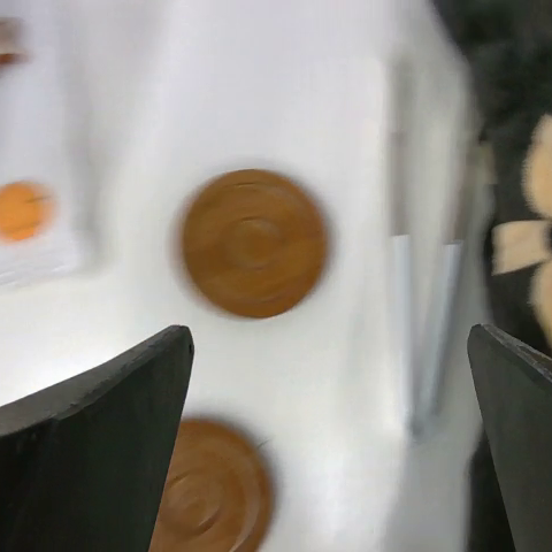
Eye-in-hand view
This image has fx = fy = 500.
Are the fingers to the left of the brown coaster @ [253, 232]?
a. Yes b. No
b. No
What's the horizontal direction, as seen in this image, that the orange disc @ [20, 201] should be moved to line up with the gripper?
a. left b. right
b. right
